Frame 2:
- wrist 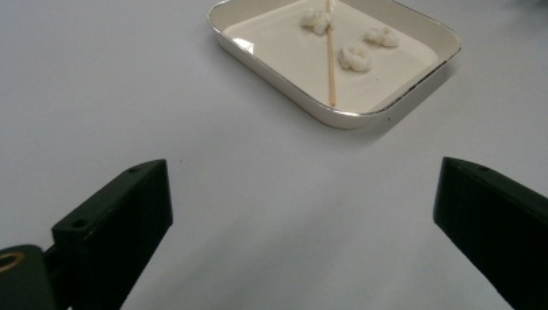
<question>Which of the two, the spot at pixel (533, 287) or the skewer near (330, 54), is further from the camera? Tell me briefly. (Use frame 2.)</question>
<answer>I'd go with the skewer near (330, 54).</answer>
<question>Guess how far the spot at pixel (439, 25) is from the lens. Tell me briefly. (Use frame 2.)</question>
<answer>Roughly 231 mm from the viewpoint.</answer>
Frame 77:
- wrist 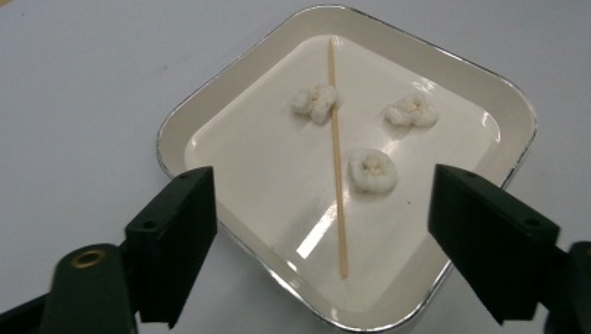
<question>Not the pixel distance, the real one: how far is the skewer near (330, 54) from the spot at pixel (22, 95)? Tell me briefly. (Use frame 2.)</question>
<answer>Around 202 mm.</answer>
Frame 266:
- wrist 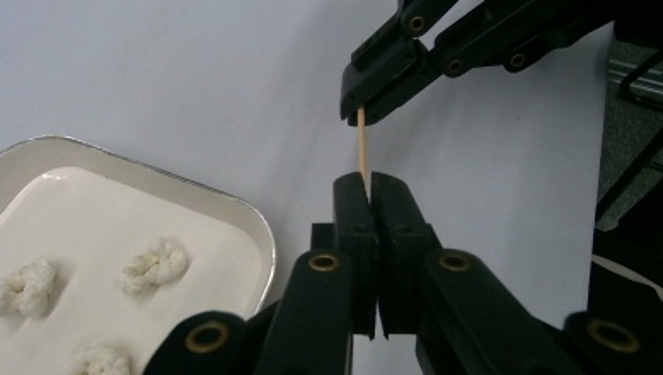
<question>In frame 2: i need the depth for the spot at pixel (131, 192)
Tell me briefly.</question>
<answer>Depth: 72 mm.</answer>
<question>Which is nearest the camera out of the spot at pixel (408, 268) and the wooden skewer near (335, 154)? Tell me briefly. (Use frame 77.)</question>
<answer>I'd say the spot at pixel (408, 268).</answer>
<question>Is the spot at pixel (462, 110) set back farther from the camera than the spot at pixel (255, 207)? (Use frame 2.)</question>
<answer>yes</answer>
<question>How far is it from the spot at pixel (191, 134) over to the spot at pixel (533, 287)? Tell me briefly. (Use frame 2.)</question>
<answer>Approximately 150 mm.</answer>
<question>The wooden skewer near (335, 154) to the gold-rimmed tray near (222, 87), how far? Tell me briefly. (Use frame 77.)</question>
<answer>I get 77 mm.</answer>
